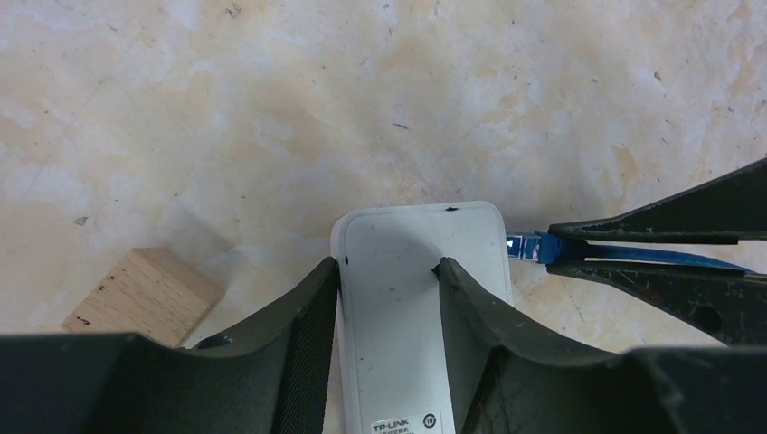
* **Euclidean distance to the wooden block from fingertips:** 0.079m
